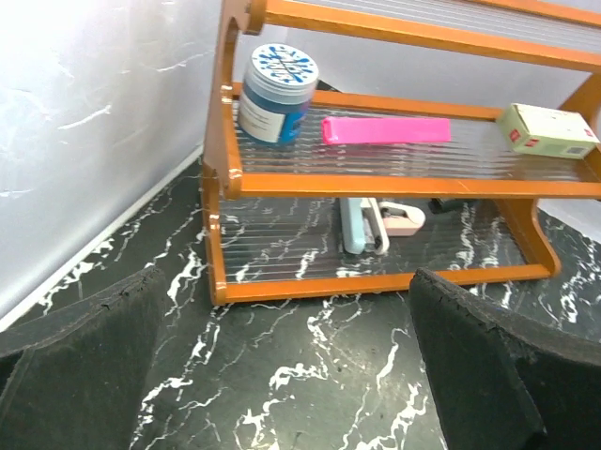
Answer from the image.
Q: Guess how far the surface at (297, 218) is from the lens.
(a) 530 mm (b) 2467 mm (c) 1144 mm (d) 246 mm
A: (a)
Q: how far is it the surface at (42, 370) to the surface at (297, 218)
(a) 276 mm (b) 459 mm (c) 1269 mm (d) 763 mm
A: (b)
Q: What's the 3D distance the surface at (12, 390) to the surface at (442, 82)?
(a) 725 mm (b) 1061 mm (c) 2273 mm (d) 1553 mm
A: (a)
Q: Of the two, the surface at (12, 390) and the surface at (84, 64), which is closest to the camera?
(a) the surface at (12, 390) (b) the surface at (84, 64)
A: (a)
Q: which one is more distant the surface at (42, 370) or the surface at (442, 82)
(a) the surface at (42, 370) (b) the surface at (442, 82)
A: (b)
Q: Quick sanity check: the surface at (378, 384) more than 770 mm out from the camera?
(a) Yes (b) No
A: (b)
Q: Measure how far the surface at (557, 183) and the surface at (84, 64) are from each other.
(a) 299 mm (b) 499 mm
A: (b)
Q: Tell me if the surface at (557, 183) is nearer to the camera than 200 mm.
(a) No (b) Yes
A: (a)
